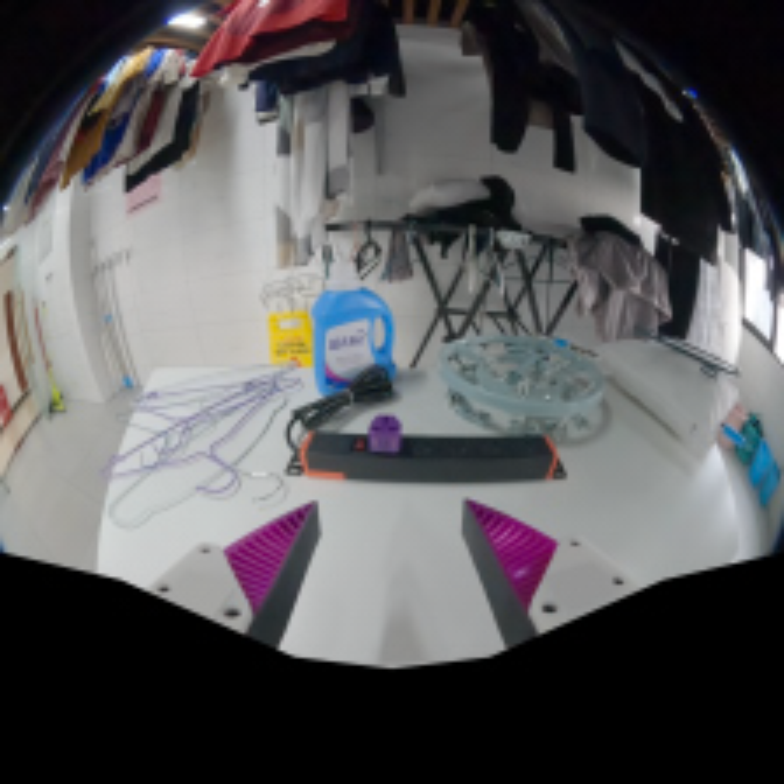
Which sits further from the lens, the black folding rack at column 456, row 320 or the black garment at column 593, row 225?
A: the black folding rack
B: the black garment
A
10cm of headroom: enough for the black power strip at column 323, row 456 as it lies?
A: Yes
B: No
A
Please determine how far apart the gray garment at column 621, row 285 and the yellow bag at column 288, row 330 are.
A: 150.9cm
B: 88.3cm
A
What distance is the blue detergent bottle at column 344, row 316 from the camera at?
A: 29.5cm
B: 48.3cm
B
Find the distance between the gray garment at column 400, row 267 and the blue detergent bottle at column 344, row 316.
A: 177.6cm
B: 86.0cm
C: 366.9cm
B
